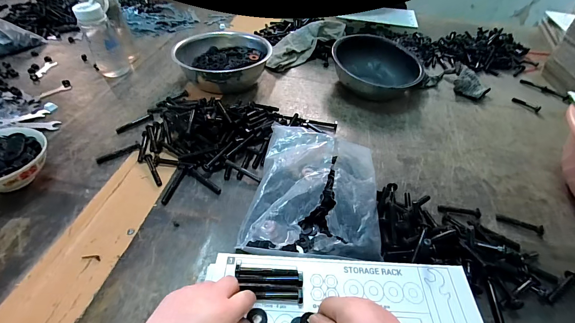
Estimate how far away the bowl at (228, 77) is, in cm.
76.2
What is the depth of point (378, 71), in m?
0.741
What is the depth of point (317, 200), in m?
0.455
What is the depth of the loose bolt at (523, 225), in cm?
49.4
